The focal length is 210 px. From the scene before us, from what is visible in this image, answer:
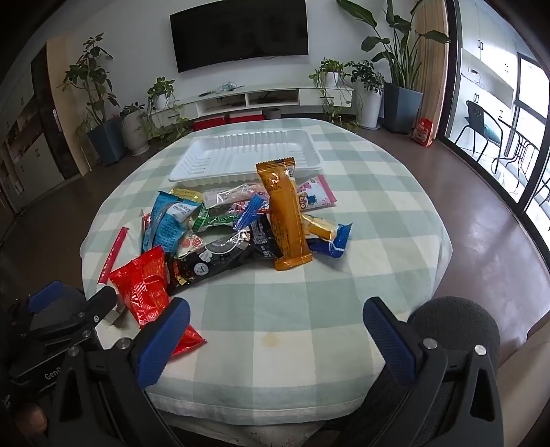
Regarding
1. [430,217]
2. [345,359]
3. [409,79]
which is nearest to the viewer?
[345,359]

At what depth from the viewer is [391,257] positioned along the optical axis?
0.214m

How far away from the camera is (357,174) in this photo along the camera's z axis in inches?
13.04

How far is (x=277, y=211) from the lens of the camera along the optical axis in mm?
200

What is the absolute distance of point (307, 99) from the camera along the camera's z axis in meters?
1.550

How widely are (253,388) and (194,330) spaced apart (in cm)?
7.0

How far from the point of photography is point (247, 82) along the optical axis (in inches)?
64.47

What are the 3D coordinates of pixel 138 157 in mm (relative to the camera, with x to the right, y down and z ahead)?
(-1409, -814, 1713)

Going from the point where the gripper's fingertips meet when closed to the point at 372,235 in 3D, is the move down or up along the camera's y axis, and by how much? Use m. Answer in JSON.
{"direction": "up", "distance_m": 0.039}

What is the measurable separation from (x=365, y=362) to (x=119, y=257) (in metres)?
0.281

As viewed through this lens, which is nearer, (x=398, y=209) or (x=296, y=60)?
(x=398, y=209)

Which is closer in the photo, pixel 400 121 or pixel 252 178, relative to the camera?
pixel 252 178

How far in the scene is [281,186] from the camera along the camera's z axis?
19.5 cm

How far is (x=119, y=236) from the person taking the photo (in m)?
0.218

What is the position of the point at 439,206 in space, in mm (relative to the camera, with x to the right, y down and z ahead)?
(1003, -189, 999)

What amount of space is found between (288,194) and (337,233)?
0.067 m

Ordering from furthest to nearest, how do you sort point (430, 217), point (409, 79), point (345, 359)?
point (409, 79), point (430, 217), point (345, 359)

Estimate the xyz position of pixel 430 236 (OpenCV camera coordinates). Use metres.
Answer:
(0.206, -0.001, 0.228)

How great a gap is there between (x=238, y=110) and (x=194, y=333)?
1.984m

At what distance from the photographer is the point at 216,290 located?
202 mm

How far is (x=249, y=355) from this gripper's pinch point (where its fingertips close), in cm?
7.1

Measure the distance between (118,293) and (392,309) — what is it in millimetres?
280

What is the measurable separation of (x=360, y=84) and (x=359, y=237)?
2.050m

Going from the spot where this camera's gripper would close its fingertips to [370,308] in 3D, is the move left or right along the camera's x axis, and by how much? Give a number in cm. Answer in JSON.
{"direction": "right", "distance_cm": 4.7}

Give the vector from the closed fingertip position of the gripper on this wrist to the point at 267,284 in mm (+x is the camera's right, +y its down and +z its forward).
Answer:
(-9, 10, 74)

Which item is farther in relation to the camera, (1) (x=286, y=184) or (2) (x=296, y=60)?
(2) (x=296, y=60)

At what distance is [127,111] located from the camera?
1406 mm
